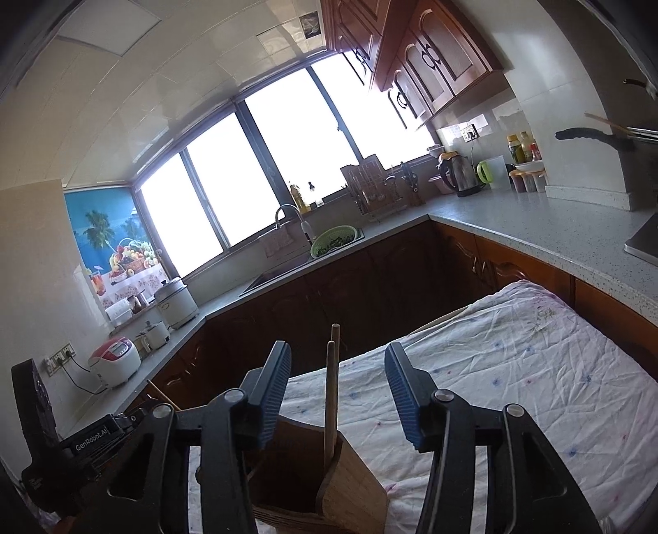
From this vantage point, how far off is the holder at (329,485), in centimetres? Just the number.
13.1
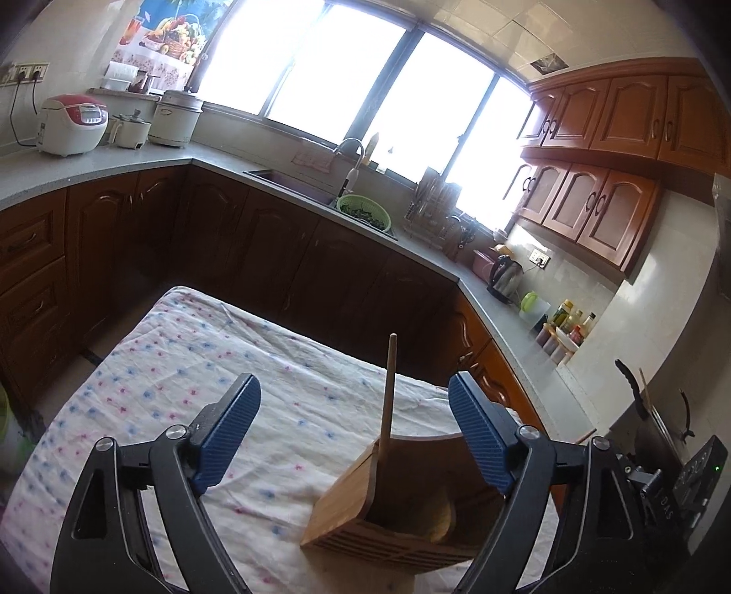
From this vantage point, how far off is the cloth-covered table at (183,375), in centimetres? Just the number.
30.3
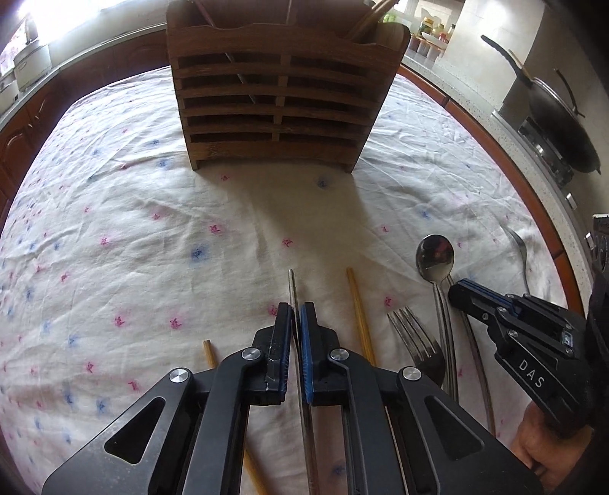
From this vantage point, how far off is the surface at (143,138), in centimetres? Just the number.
19.0
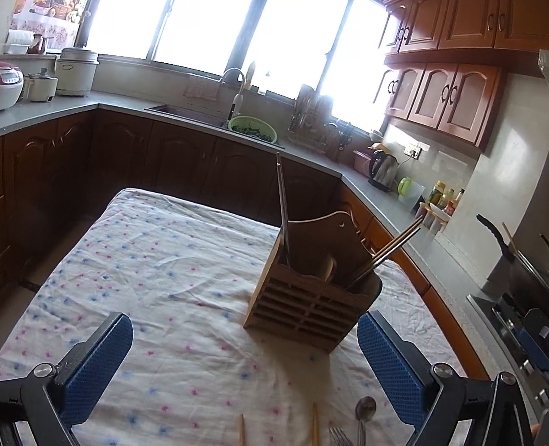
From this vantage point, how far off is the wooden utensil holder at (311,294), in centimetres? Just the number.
33.7
